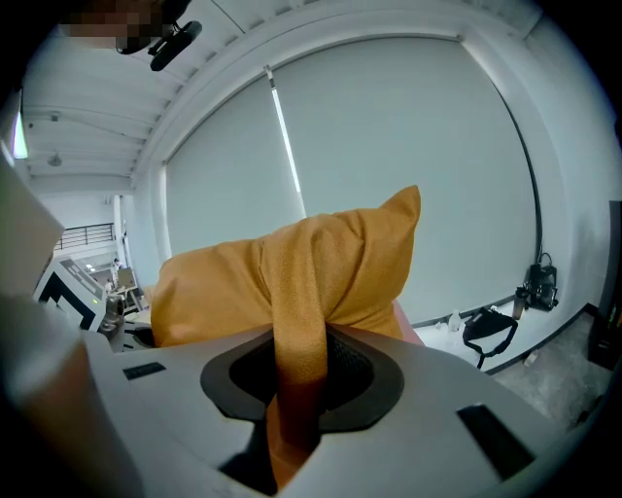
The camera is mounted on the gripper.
Seen from the camera, the surface at (433, 323) lies further off than the surface at (436, 170) by about 138 millimetres.
Seen from the camera, the surface at (177, 241) lies further off than the surface at (290, 326) by about 1220 millimetres.
The surface at (415, 272) sits 691 millimetres from the camera.
Measured in 3D, the distance from the surface at (435, 263) to the surface at (436, 170) is 494 millimetres.
A straight line from the surface at (300, 186) to the surface at (433, 323) would be 1189 millimetres long.
